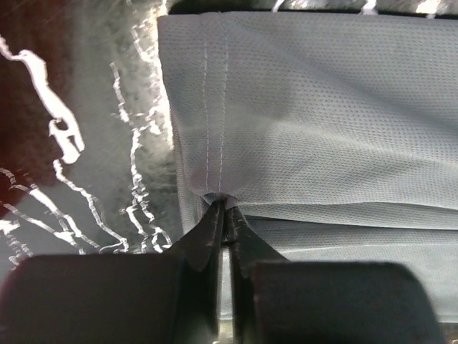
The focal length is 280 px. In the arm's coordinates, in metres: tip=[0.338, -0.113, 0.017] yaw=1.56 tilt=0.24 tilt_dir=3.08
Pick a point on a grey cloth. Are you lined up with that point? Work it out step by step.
Grey cloth: at (313, 117)
Spot straight below the gripper: (226, 207)
Gap right in the picture ≈ 0.035 m
Gap up in the picture ≈ 0.055 m
Picture right, in the arm's axes = (cos(yaw), sin(yaw)) = (cos(1.56), sin(1.56)) = (0.011, 1.000)
Picture up, in the arm's axes = (-sin(yaw), cos(yaw)) = (-1.000, 0.011)
Move = gap right × picture right + gap up × picture up = 0.035 × (0.011, 1.000) + 0.055 × (-1.000, 0.011) = (-0.055, 0.036) m
Goal = tip + move = (0.338, -0.113) + (-0.055, 0.036) = (0.283, -0.077) m
Distance to move = √((-0.055)² + 0.036²) = 0.066 m
Lined up (within 0.02 m)? 0.066 ≥ 0.02, so no
